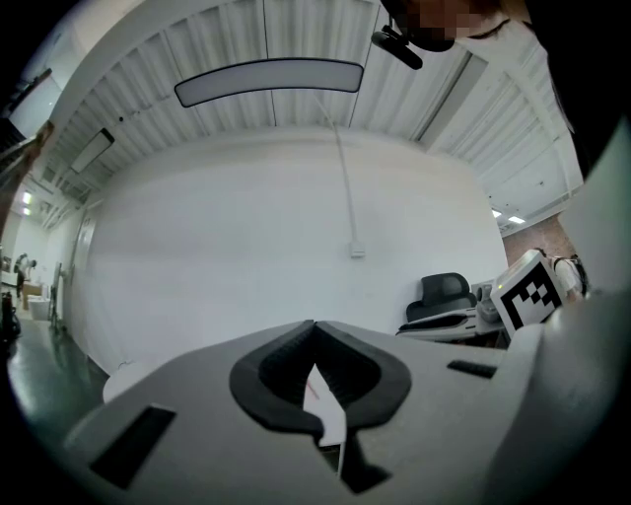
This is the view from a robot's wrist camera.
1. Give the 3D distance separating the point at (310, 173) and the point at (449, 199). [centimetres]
My estimate is 134.9 centimetres.
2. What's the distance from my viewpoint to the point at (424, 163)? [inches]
The camera is 48.8 inches from the point at (424, 163).
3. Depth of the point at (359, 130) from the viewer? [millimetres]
The depth is 1285 millimetres.
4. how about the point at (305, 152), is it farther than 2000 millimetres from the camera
No.
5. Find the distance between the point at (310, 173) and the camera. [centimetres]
Roughly 102.9 centimetres.
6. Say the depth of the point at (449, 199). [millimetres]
That's 1114 millimetres.
